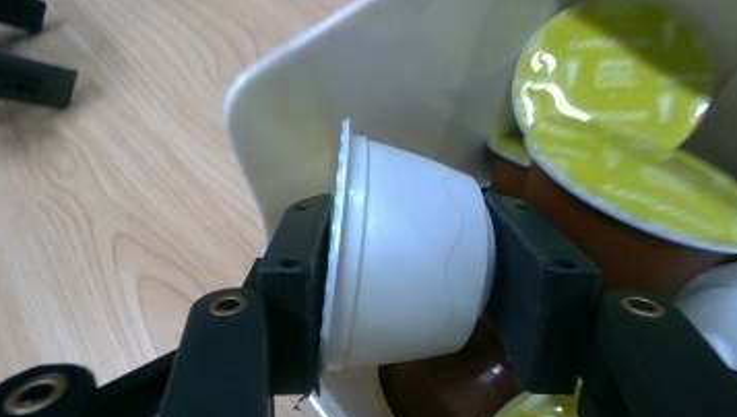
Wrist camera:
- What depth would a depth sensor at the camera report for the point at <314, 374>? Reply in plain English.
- About 78mm.
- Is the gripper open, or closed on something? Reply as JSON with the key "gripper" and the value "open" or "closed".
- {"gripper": "closed"}
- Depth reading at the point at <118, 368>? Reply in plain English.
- Looks like 169mm.
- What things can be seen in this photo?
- A black gripper, white and brown pods, some with green lids, a pale container and a wood-grain surface are in view.
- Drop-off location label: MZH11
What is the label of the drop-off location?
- The drop-off location label is MZH11.
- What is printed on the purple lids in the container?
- The lids are green, with white print.
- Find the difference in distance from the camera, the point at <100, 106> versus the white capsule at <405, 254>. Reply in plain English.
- Just about 178mm.
